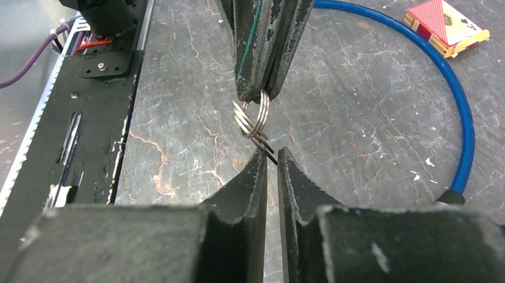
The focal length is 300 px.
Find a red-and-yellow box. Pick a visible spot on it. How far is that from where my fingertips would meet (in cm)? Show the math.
Where the fingertips would meet: at (272, 152), depth ≈ 15.0 cm
Red-and-yellow box: at (432, 18), depth ≈ 42.2 cm
Ahead = object depth - fingertip depth = 42.2 - 15.0 = 27.2 cm
Right of the fingertips ≈ 22.5 cm
Down from the fingertips ≈ -16.1 cm
Total distance = sqrt(ahead^2 + right^2 + down^2) = sqrt(27.2^2 + 22.5^2 + (-16.1)^2) = 38.8 cm
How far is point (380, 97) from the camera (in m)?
0.379
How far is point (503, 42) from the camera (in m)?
0.419
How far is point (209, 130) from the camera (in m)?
0.365
